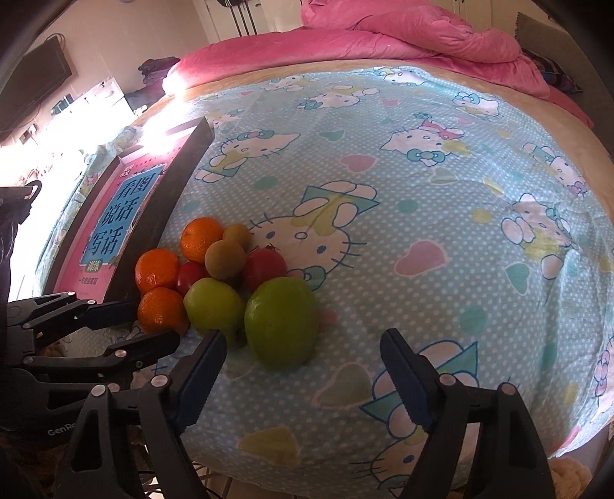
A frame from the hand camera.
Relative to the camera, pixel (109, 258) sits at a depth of 20.4 cm.
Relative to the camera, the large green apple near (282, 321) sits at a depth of 11.6 cm.
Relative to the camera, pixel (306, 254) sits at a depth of 16.7 cm.
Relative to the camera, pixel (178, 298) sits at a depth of 14.7 cm.
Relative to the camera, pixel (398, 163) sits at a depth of 19.5 cm.
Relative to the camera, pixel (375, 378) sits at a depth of 11.1 cm.
